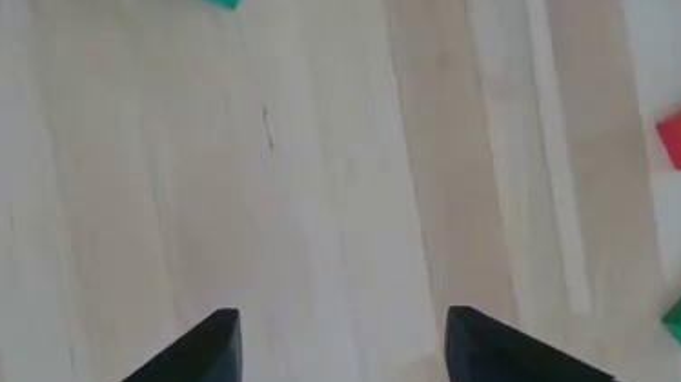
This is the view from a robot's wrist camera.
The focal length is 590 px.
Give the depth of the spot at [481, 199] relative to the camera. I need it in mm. Close to 345 millimetres.
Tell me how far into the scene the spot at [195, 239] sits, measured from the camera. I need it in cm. It's 31.4 centimetres away.
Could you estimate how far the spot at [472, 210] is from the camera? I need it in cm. Its depth is about 34.3 centimetres.
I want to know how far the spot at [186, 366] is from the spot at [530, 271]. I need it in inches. Best guess: 11.9 inches.
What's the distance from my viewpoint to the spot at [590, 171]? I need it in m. The depth is 0.357 metres.
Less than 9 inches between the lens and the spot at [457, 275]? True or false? False.
